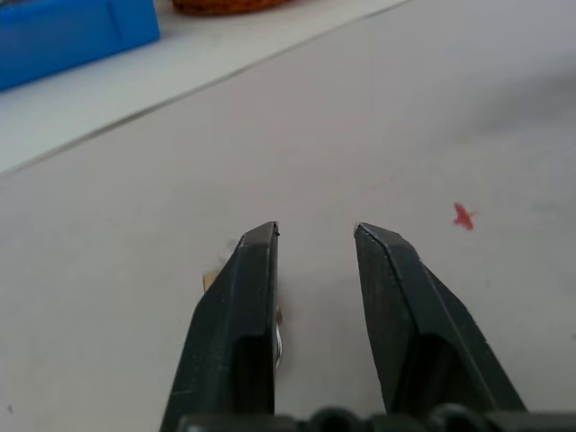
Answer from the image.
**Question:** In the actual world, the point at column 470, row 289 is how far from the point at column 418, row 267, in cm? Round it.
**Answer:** Straight line: 6 centimeters.

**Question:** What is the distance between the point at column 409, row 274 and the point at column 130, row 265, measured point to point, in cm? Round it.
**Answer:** I get 12 centimeters.

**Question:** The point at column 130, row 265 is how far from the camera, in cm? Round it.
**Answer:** The camera is 15 centimeters from the point at column 130, row 265.

